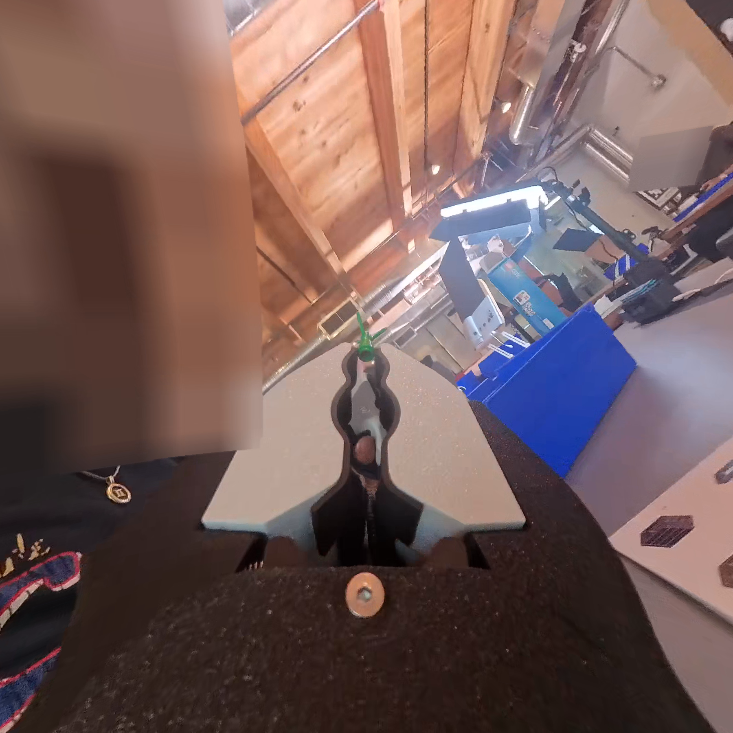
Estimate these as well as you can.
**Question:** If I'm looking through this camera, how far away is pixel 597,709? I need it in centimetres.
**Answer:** 3.9 centimeters

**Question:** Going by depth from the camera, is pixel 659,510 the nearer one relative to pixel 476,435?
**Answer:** No

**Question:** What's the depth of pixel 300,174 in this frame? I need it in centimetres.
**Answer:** 339.1 centimeters

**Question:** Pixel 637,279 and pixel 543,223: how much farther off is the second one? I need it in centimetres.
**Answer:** 33.6 centimeters

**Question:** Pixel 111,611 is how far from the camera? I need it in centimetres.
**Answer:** 5.1 centimeters

